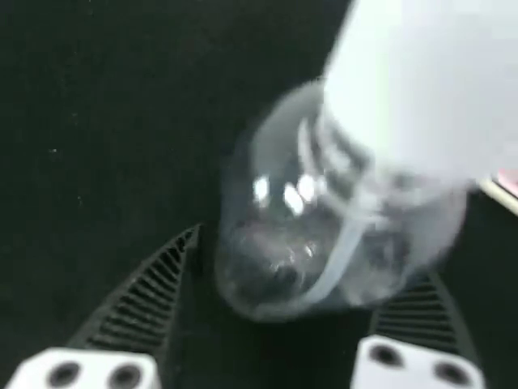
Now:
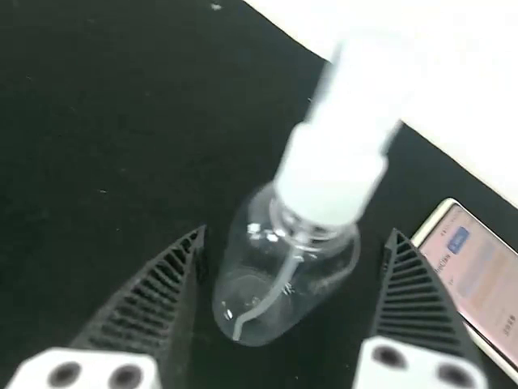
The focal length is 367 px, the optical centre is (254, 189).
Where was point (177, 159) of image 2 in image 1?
[148, 89]
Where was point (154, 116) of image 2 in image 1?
[109, 35]
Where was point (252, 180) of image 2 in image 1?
[253, 98]
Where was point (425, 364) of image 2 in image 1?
on the gripper
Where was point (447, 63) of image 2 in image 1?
out of view
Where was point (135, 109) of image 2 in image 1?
[83, 31]
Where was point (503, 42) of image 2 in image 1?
out of view
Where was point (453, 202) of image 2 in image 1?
out of view
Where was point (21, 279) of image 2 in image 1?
out of view
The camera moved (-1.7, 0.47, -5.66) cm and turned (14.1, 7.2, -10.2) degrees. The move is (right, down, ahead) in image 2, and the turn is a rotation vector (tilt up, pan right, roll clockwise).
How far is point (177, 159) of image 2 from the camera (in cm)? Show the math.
Match in image 1: (148, 89)
Lens distortion: small
Without the rotation = (148, 89) rotated by (-14.1, -7.2, 10.2) degrees = (113, 158)
Parallax in x = 113 - 177 = -64 px
Pixels from centre = 113 - 254 = -141 px
Depth = (focal length * move right - pixels from centre * move ahead) / parallax = (367 * (-1.7) - (-141) * (-5.66)) / (-64) = (-623.9 - 798.06) / (-64) = -1421.96 / (-64) = 22.2 cm
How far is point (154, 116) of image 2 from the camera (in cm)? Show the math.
Match in image 1: (109, 35)
Lens distortion: small
Without the rotation = (109, 35) rotated by (-14.1, -7.2, 10.2) degrees = (88, 102)
Parallax in x = 88 - 154 = -66 px
Pixels from centre = 88 - 254 = -166 px
Depth = (focal length * move right - pixels from centre * move ahead) / parallax = (367 * (-1.7) - (-166) * (-5.66)) / (-66) = (-623.9 - 939.56) / (-66) = -1563.46 / (-66) = 23.7 cm
